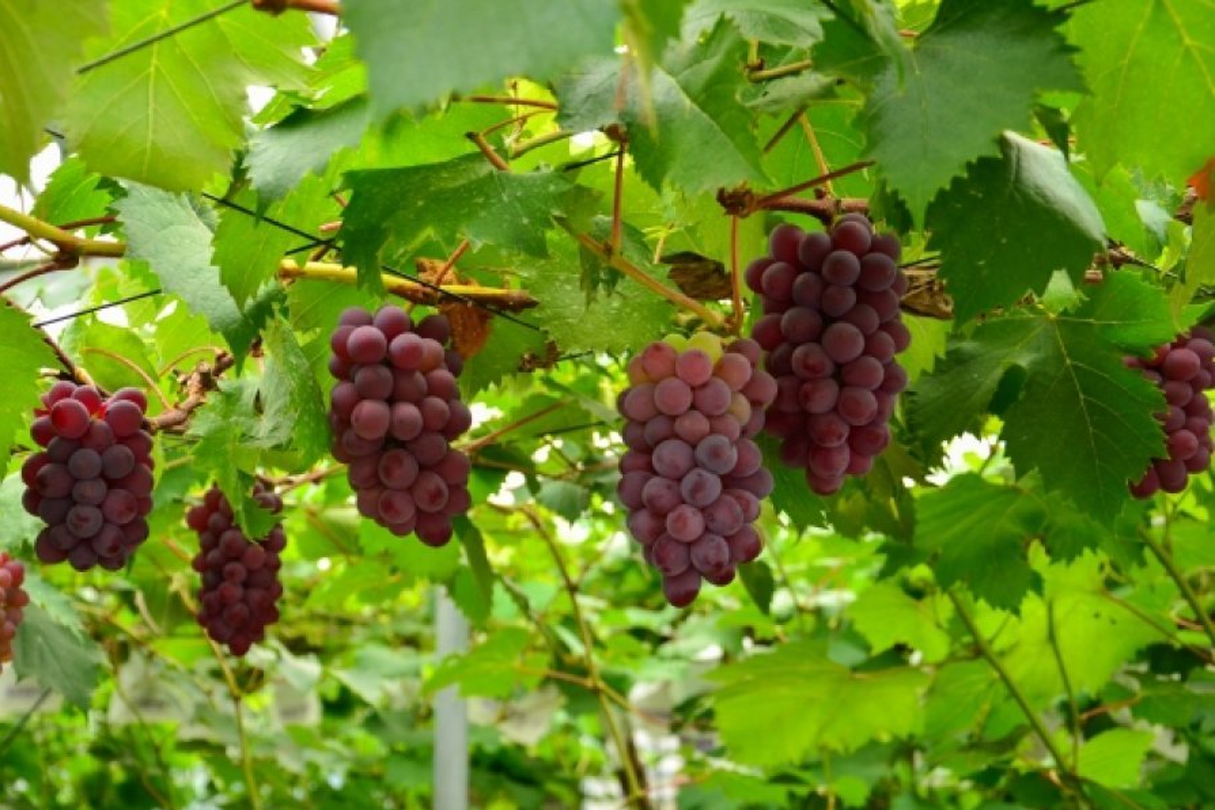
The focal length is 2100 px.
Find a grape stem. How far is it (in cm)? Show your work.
Pixel: (411, 287)
Opposite edges: (280, 268), (538, 303)
Size in the image = sqrt((538 - 280)^2 + (303 - 268)^2) = 260 px
True size ≈ 19.5 cm
Depth = focal length * true size / size in the image = 2100 * 19.5 / 260 = 157.5 cm
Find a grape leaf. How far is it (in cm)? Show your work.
Pixel: (447, 208)
Opposite edges: (344, 219), (570, 189)
Size in the image = sqrt((570 - 344)^2 + (219 - 189)^2) = 228 px
True size ≈ 14.7 cm
Depth = focal length * true size / size in the image = 2100 * 14.7 / 228 = 135.4 cm
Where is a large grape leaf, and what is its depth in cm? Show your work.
Pixel: (1055, 396)
Opposite edges: (919, 382), (1161, 407)
Size in the image = sqrt((1161 - 919)^2 + (407 - 382)^2) = 243 px
True size ≈ 18.5 cm
Depth = focal length * true size / size in the image = 2100 * 18.5 / 243 = 159.9 cm
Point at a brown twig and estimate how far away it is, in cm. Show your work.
Pixel: (193, 393)
Opposite edges: (161, 430), (230, 354)
Size in the image = sqrt((230 - 161)^2 + (430 - 354)^2) = 103 px
True size ≈ 8.2 cm
Depth = focal length * true size / size in the image = 2100 * 8.2 / 103 = 167.2 cm
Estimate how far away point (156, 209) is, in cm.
152.4
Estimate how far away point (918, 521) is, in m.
2.023
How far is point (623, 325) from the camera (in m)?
1.484
